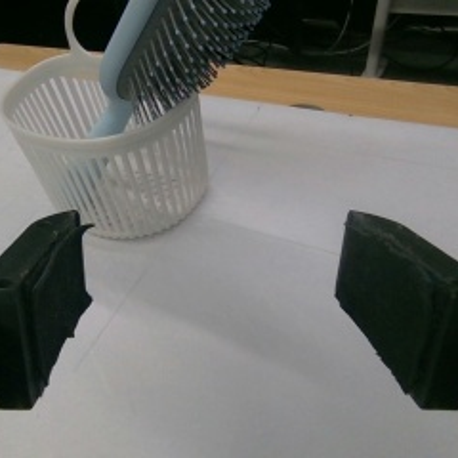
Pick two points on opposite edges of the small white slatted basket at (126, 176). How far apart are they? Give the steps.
Actual size ≈ 14.9 cm
Edge pixels: (3, 108), (205, 188)
Apparent size = √((205 - 3)² + (188 - 108)²) = 217 px
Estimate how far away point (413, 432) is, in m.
0.187
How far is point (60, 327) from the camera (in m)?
0.084
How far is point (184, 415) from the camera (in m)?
0.211
